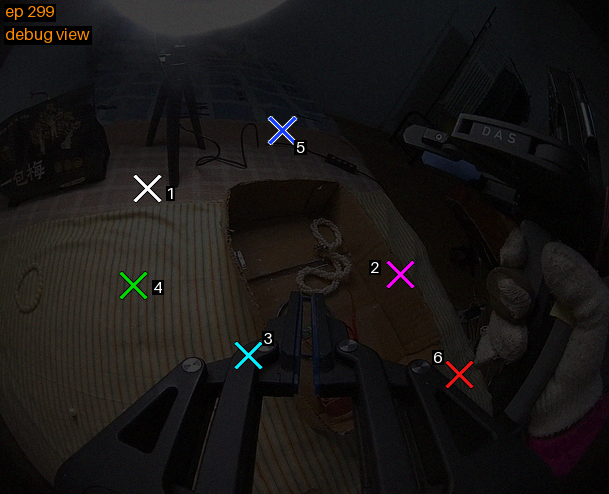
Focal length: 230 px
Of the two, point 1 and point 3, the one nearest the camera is point 3.
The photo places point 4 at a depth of 19.4 cm.
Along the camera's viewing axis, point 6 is 26.3 cm out.
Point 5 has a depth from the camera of 50.2 cm.
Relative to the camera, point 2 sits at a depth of 26.7 cm.
